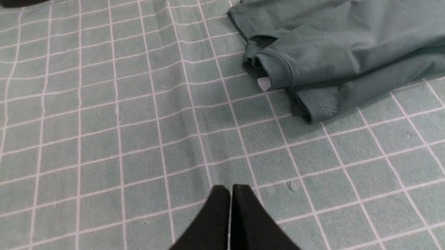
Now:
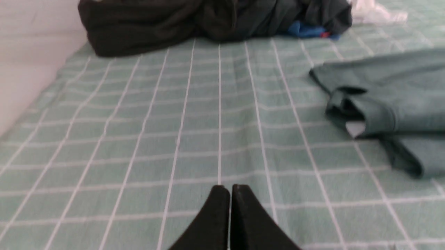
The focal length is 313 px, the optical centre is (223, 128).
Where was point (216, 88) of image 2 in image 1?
[141, 41]
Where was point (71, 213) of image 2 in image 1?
[41, 198]
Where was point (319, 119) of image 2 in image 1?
[238, 71]
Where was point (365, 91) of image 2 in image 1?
[275, 38]
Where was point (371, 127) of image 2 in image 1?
[275, 86]
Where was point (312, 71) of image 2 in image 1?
[229, 12]
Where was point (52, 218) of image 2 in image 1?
[26, 207]
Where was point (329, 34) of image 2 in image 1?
out of view
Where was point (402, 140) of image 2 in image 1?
[299, 93]
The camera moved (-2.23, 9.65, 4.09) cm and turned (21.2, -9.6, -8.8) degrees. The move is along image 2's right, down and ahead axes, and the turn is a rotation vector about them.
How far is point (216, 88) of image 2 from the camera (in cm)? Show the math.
In image 1: (141, 41)
Lens distortion: small
Corrected for the turn = (141, 41) rotated by (-21.2, 9.6, 8.8) degrees = (202, 153)
Parallax in y = 153 - 88 = 65 px
Pixels from centre = 153 - 128 = 25 px
Depth = (focal length * move down - pixels from centre * move ahead) / parallax = (313 * 9.65 - 25 * 4.09) / 65 = (3020.45 - 102.25) / 65 = 2918.2 / 65 = 44.9 cm
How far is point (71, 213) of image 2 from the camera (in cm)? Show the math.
In image 1: (41, 198)
Lens distortion: small
Corrected for the turn = (41, 198) rotated by (-21.2, 9.6, 8.8) degrees = (68, 295)
Parallax in y = 295 - 213 = 82 px
Pixels from centre = 295 - 128 = 167 px
Depth = (focal length * move down - pixels from centre * move ahead) / parallax = (313 * 9.65 - 167 * 4.09) / 82 = (3020.45 - 683.03) / 82 = 2337.42 / 82 = 28.5 cm
